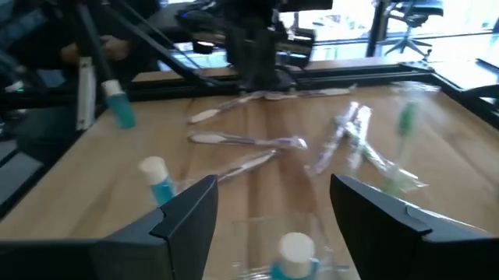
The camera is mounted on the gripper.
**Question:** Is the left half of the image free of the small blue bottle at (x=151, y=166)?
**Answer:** no

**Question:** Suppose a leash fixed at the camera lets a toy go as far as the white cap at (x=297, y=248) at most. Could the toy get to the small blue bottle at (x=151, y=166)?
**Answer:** no

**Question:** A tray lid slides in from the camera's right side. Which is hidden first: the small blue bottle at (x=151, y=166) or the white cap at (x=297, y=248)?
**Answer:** the white cap

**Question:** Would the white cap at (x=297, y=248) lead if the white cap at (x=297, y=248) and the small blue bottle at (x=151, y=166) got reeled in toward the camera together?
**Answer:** yes

